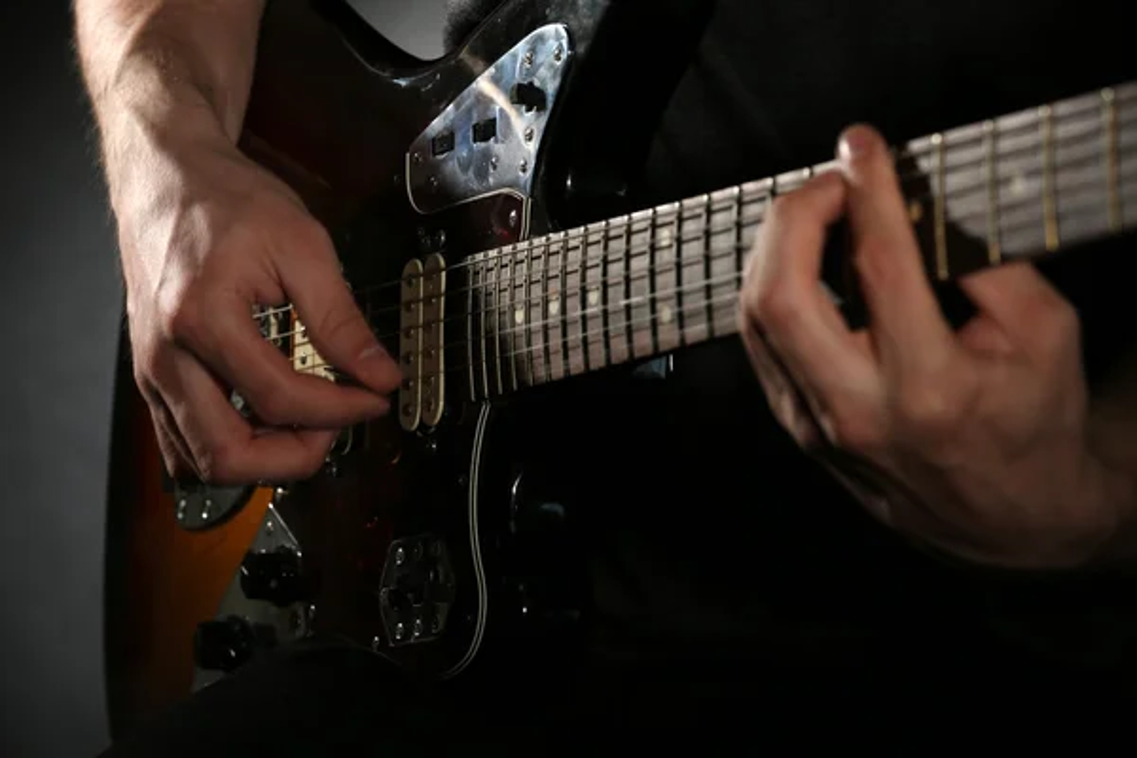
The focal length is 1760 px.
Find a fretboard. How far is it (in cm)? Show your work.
Position in the image: (717, 237)
Opposite edges: (467, 334), (1132, 146)
Apparent size = sqrt((1132 - 467)^2 + (334 - 146)^2) = 691 px
True size ≈ 27.1 cm
Depth = focal length * true size / apparent size = 1760 * 27.1 / 691 = 69.0 cm
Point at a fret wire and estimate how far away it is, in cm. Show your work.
Position in the image: (1048, 179)
Opposite edges: (1045, 107), (1052, 251)
Apparent size = sqrt((1052 - 1045)^2 + (251 - 107)^2) = 144 px
True size ≈ 4.9 cm
Depth = focal length * true size / apparent size = 1760 * 4.9 / 144 = 59.9 cm
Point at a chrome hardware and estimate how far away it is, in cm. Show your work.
Position in the image: (491, 127)
Opposite edges: (421, 211), (567, 31)
Apparent size = sqrt((567 - 421)^2 + (211 - 31)^2) = 232 px
True size ≈ 11.3 cm
Depth = focal length * true size / apparent size = 1760 * 11.3 / 232 = 85.7 cm
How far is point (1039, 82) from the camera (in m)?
0.74
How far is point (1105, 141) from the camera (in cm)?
57.9
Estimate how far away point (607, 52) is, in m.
0.82
